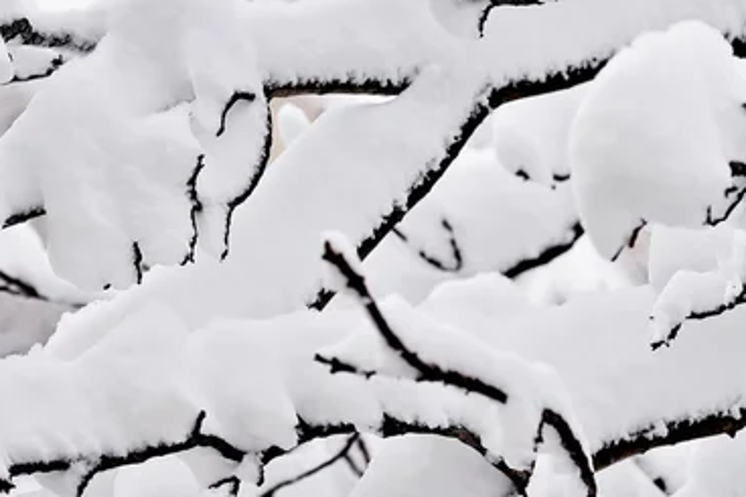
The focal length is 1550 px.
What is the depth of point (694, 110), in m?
0.846
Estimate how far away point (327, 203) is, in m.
1.135
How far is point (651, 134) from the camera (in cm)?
83.3
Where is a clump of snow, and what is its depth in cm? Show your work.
Location: (665, 134)
Opposite edges: (594, 242), (726, 43)
Size in the image = √((726 - 594)² + (242 - 43)²) = 239 px
True size ≈ 13.0 cm
Distance from the camera = focal length · true size / size in the image = 1550 · 13.0 / 239 = 84.3 cm
